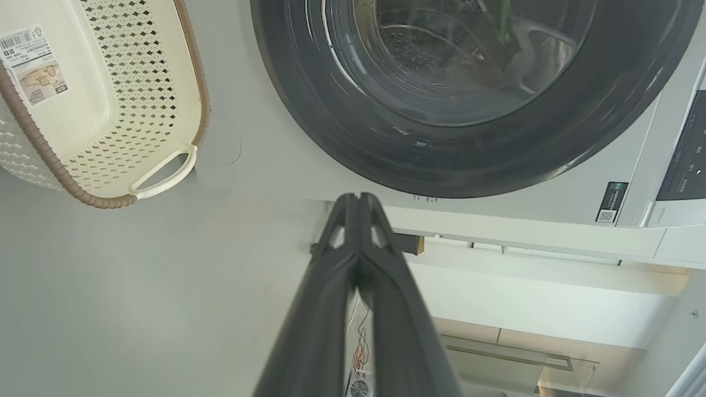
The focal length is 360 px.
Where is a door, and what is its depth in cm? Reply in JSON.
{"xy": [296, 78], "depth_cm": 46.1}
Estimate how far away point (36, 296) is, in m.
0.438
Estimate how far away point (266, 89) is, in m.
0.516
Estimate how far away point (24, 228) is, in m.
0.424
